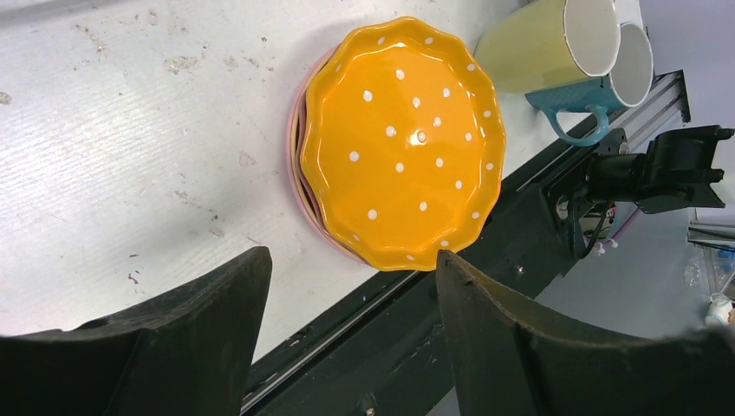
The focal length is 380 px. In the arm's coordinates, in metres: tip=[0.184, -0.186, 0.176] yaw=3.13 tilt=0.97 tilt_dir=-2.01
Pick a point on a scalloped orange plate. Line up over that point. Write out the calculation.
Scalloped orange plate: pixel (404, 149)
Going straight down, the gripper lands at: (250, 226)
Offset right in the image: about 0.111 m
Offset up in the image: about 0.062 m
Image right, in the arm's axes = (cos(yaw), sin(yaw)) = (cos(3.13), sin(3.13)) = (-1.000, 0.012)
Image up, in the arm's axes = (-sin(yaw), cos(yaw)) = (-0.012, -1.000)
Move = offset right * image right + offset up * image up = 0.111 * (-1.000, 0.012) + 0.062 * (-0.012, -1.000) = (-0.112, -0.061) m
Goal = tip + move = (0.184, -0.186) + (-0.112, -0.061) = (0.072, -0.247) m
Distance to move = sqrt((-0.112)^2 + (-0.061)^2) = 0.128 m
Lined up before the move (within 0.02 m)? 0.128 >= 0.02, so no
